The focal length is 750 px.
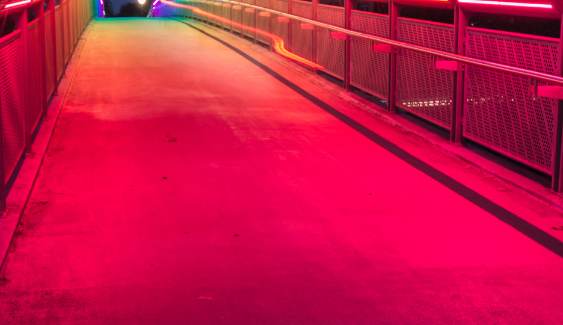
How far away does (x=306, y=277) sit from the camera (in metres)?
3.91

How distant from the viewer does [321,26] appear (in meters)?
10.1

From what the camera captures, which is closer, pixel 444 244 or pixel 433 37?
pixel 444 244

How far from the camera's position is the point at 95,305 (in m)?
3.56

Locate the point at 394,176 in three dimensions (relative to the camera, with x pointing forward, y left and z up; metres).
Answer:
(5.84, -0.87, -0.11)

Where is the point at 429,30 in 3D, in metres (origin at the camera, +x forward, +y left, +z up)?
(7.16, -1.42, 1.26)

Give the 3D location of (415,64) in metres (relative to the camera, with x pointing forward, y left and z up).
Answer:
(7.70, -1.38, 1.01)

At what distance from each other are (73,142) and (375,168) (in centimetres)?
272

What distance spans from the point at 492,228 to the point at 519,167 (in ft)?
4.94

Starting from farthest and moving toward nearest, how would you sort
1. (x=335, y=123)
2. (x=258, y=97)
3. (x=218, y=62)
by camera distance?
(x=218, y=62) → (x=258, y=97) → (x=335, y=123)

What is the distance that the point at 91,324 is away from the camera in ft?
11.0

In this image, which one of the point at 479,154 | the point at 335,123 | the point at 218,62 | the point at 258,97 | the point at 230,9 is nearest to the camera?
the point at 479,154

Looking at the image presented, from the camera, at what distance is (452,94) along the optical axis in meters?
6.84

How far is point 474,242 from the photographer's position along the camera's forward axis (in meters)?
4.44

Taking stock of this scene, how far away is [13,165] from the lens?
5.34 meters

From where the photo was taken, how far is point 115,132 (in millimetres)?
7231

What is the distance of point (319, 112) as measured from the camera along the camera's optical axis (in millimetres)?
8362

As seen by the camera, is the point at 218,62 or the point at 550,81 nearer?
the point at 550,81

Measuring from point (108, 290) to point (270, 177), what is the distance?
2227 millimetres

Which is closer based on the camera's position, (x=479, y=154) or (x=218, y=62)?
(x=479, y=154)

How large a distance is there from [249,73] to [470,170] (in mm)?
6068

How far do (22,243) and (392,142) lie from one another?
3.69 m

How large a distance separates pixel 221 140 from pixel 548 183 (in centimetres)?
289
